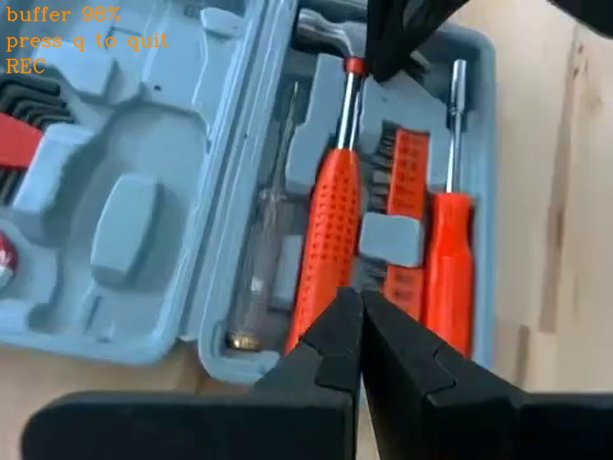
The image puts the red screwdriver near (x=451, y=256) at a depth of 189 millimetres.
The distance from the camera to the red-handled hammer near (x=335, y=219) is 188 millimetres.
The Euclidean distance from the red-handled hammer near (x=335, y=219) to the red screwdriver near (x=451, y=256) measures 57 millimetres.
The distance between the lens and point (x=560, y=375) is 199 millimetres.
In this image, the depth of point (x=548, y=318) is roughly 207 millimetres.
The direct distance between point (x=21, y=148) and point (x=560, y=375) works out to 271 millimetres.
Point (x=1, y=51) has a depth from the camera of 195 millimetres.
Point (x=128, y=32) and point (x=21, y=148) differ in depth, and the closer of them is point (x=21, y=148).
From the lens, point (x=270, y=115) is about 205 millimetres away.
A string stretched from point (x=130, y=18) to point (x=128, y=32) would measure 9 millimetres.
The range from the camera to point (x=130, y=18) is 213 millimetres.
